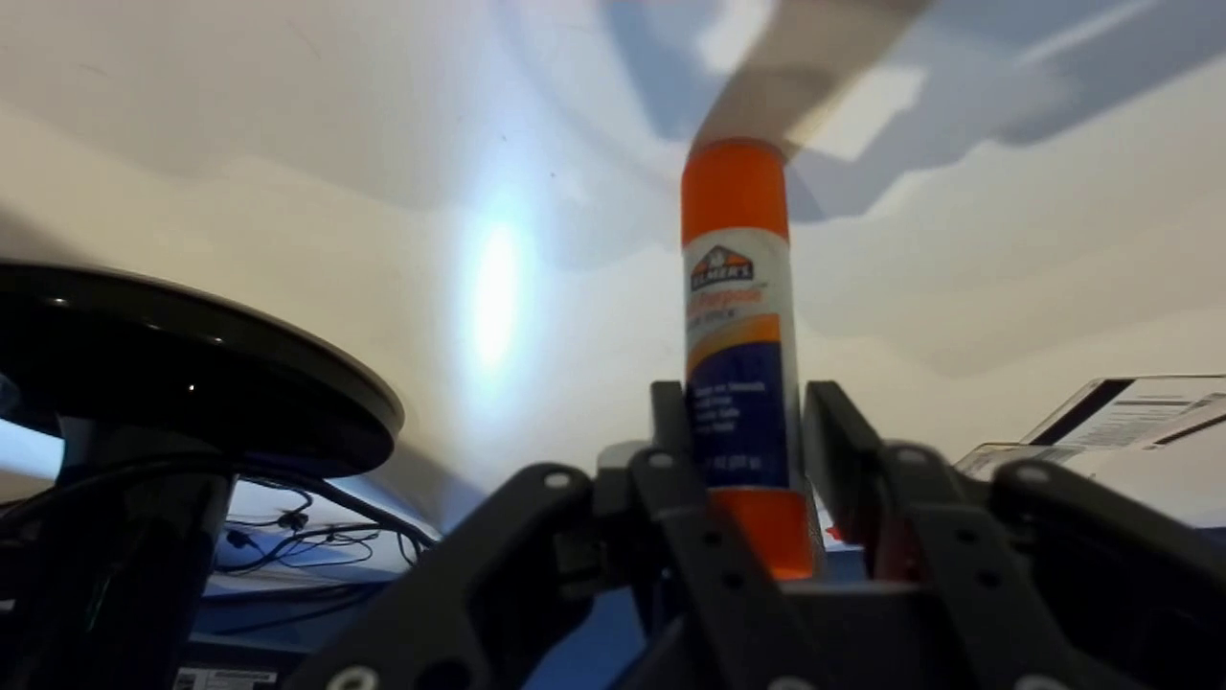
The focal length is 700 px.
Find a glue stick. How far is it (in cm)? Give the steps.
Pixel: (742, 394)
Opposite edges: (686, 365), (795, 357)
Size in pixels = √((795 − 686)² + (365 − 357)²) = 109 px
True size ≈ 2.5 cm
Depth = focal length × true size / size in pixels = 700 × 2.5 / 109 = 16.1 cm
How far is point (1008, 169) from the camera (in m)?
0.185
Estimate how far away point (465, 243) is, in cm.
21.9
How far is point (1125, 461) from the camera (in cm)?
37.9
